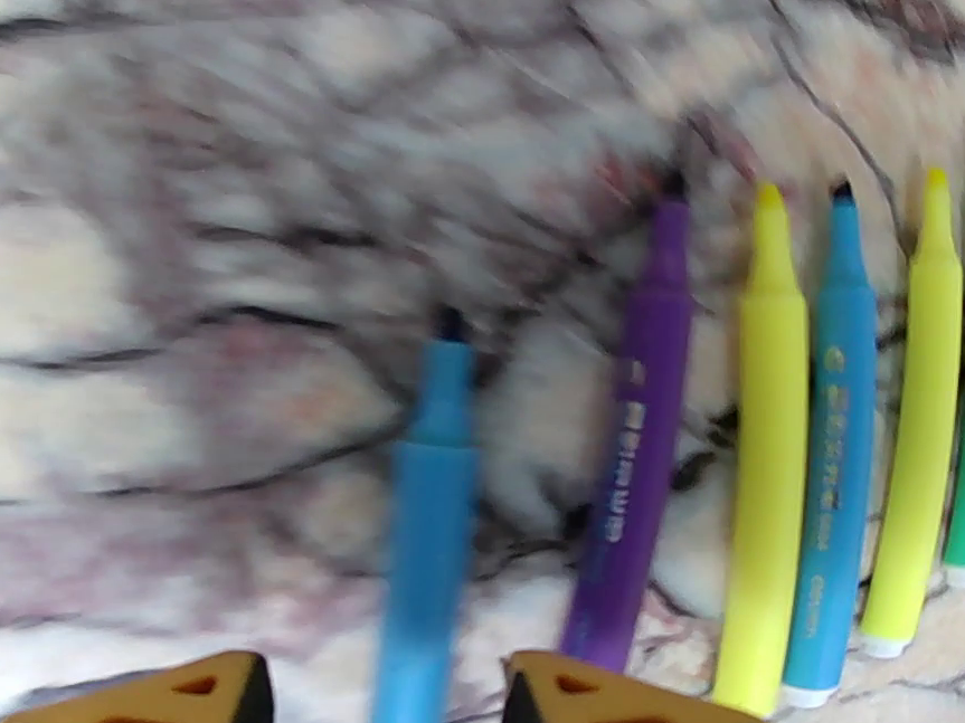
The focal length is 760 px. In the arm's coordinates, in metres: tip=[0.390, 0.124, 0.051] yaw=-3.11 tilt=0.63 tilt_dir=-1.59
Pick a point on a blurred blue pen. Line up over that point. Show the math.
Blurred blue pen: at (431, 503)
Going straight down, the gripper lands at: (394, 554)
Offset right in the picture ≈ 0.007 m
Offset up in the picture ≈ 0.010 m
Picture right, in the arm's axes = (cos(yaw), sin(yaw)) = (cos(-3.11), sin(-3.11)) = (-1.000, -0.032)
Picture up, in the arm's axes = (-sin(yaw), cos(yaw)) = (0.032, -1.000)
Move = offset right · picture right + offset up · picture up = 0.007 · (-1.000, -0.032) + 0.010 · (0.032, -1.000) = (-0.007, -0.010) m
New position = tip + move = (0.390, 0.124) + (-0.007, -0.010) = (0.383, 0.114) m
Distance to move = √((-0.007)² + (-0.010)²) = 0.012 m
Lined up before the move (within 0.02 m)? 0.012 < 0.02, so yes
